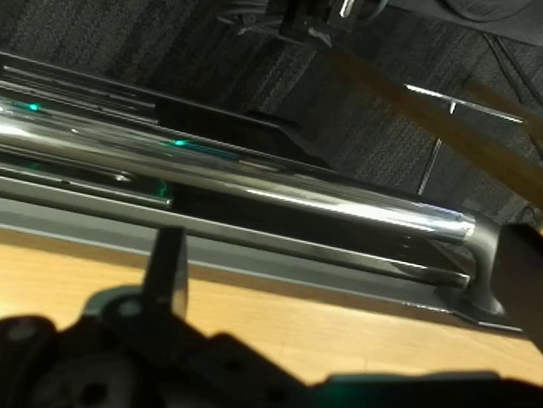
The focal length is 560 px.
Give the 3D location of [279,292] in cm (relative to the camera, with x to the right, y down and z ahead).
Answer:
(0.4, 4.9, 31.1)

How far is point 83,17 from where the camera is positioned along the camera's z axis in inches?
41.94

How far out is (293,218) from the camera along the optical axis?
1.131 feet

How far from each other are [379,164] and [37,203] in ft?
3.464

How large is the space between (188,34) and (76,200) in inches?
34.27

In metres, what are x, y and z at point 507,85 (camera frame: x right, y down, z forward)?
(0.542, -0.272, 1.314)

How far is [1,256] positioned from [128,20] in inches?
35.71

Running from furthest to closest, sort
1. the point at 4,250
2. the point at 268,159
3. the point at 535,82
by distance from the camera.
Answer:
the point at 535,82 → the point at 268,159 → the point at 4,250

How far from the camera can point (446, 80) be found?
50.37 inches

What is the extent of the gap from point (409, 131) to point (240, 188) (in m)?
1.023

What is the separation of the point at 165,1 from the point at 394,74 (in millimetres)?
512

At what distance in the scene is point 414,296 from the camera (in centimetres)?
34.9

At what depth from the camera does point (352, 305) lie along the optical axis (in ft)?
1.061

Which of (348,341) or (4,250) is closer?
(4,250)

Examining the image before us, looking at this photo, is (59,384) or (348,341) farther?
(348,341)

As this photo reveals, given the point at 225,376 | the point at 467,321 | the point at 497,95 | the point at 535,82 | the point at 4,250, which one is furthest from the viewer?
the point at 535,82

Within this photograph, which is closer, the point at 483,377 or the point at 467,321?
the point at 483,377

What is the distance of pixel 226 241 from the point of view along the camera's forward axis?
329 millimetres

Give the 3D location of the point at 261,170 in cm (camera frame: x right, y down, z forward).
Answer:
(-0.5, -1.8, 31.5)

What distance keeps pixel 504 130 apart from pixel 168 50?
2.505 ft

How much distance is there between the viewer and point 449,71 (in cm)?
127.3

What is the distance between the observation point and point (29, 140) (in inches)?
11.15

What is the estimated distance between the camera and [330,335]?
32.3 centimetres
